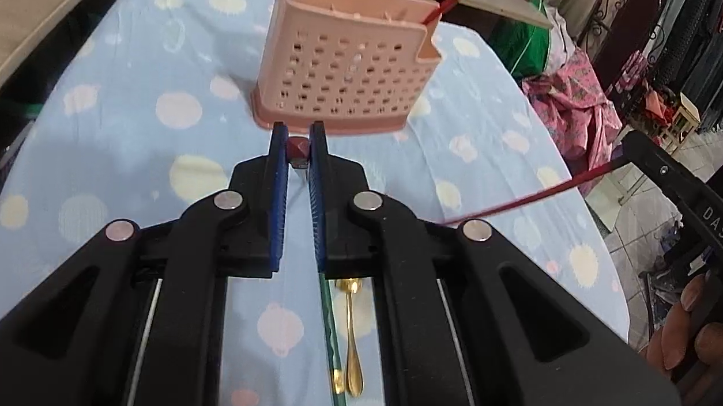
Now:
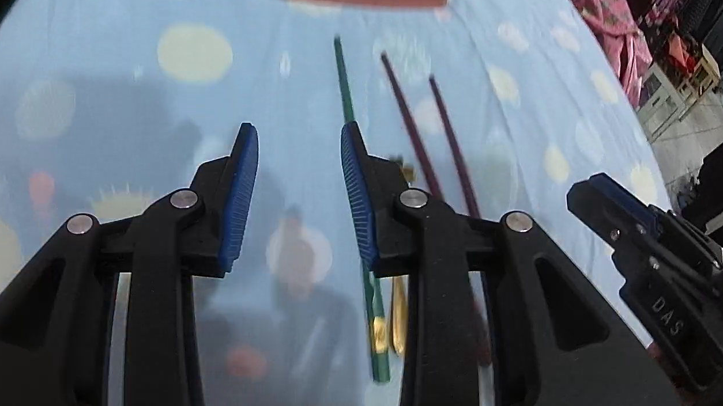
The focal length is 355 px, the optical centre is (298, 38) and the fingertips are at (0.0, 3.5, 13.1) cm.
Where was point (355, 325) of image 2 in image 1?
[320, 375]
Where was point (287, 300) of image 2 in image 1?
[273, 356]
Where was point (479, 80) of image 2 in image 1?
[427, 193]
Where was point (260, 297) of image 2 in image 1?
[255, 347]
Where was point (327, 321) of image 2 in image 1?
[301, 368]
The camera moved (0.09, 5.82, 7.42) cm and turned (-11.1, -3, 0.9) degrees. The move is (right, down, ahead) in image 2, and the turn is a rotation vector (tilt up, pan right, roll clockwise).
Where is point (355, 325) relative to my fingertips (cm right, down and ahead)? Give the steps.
Match in image 1: (320, 375)
Lens distortion: too large to triangulate
Depth ≈ 13.4 cm
Right of the camera ≈ 2.9 cm
Down from the camera ≈ 14.5 cm
From the fingertips = (right, down, depth) − fingertips = (2.9, 14.5, 13.4) − (0.0, 3.5, 13.1) = (2.9, 11.0, 0.3) cm
Is that point where the fingertips would close? no
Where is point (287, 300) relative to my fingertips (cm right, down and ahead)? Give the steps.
Match in image 1: (273, 356)
Lens distortion: too large to triangulate
Depth ≈ 14.1 cm
Right of the camera ≈ -0.5 cm
Down from the camera ≈ 13.0 cm
From the fingertips = (right, down, depth) − fingertips = (-0.5, 13.0, 14.1) − (0.0, 3.5, 13.1) = (-0.5, 9.5, 1.0) cm
Is that point where the fingertips would close? no
